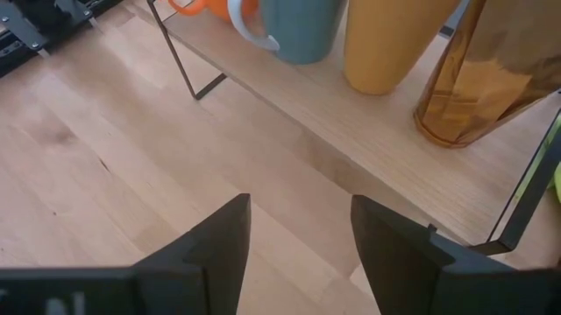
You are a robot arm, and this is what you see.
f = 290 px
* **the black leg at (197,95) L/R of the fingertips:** left
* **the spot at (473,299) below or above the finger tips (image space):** below
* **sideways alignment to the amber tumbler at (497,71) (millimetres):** right by 128
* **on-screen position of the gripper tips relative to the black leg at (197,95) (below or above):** below
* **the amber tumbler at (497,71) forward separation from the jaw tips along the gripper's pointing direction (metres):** 0.091
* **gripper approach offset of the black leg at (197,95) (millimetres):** 379
